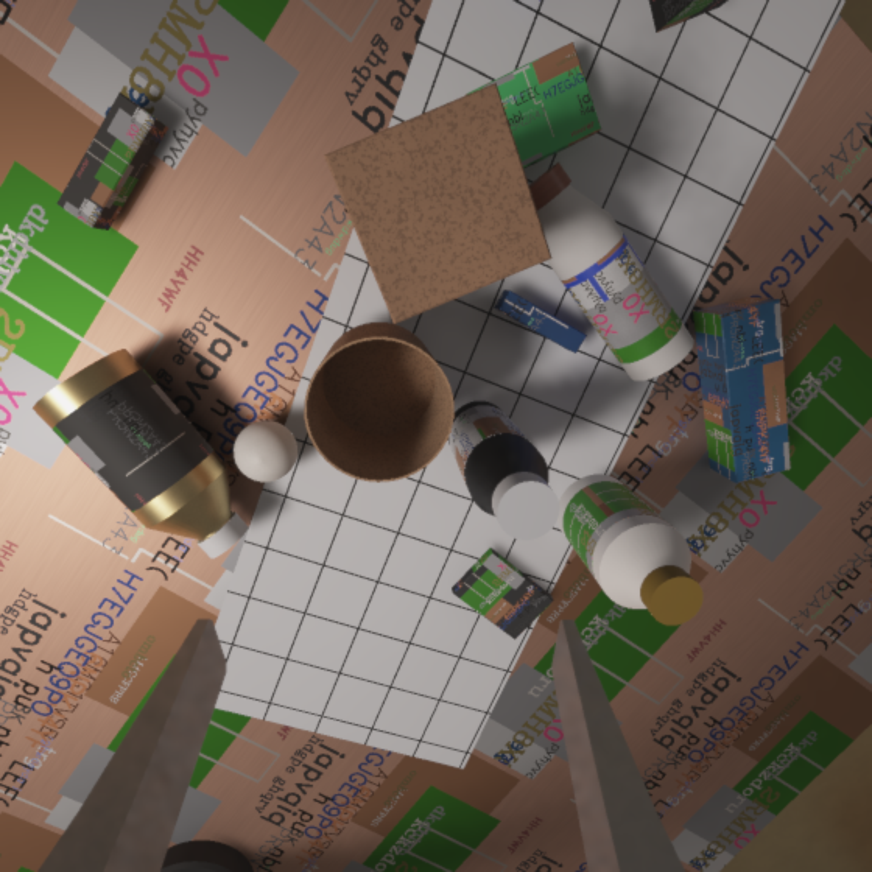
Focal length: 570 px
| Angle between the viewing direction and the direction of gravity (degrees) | 17 deg |
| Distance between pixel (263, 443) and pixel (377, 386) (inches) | 3 in |
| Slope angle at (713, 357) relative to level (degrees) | 90 deg |
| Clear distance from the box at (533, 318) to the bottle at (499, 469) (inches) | 2 in |
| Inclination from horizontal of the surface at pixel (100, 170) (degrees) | 0 deg |
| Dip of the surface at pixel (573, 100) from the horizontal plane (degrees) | 0 deg |
